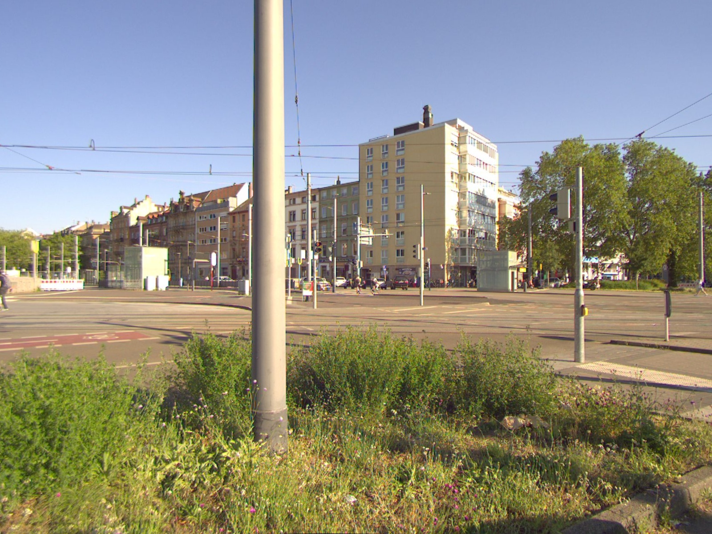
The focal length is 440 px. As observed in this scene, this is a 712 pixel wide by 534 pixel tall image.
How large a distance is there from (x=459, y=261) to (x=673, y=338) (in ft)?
190

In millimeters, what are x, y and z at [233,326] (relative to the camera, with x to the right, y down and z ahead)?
(-1232, 579, 4335)

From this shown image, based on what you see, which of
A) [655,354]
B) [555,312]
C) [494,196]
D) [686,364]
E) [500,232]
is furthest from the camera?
[494,196]

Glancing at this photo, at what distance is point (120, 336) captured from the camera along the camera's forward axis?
33.4 feet

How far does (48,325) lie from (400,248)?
6096 centimetres

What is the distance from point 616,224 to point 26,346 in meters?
65.0

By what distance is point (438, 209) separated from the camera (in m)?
64.3

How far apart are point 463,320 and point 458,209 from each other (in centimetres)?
5513

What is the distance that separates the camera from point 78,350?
8.25 m

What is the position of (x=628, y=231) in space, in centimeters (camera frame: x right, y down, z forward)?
(3628, -456, 6082)

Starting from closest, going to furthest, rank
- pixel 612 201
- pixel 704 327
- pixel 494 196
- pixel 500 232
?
1. pixel 704 327
2. pixel 612 201
3. pixel 500 232
4. pixel 494 196

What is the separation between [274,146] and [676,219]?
2681 inches

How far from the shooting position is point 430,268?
2558 inches

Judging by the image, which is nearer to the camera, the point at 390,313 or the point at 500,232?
the point at 390,313

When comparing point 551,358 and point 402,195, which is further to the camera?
point 402,195

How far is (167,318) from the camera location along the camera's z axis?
14.5m

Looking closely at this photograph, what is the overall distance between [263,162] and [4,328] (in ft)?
39.8

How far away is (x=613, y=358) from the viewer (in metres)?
8.34

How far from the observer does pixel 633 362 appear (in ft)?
26.6

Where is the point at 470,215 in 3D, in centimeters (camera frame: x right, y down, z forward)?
(1735, -755, 6830)

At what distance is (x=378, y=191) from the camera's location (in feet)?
232

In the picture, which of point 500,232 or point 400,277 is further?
point 500,232

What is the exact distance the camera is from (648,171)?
5796cm
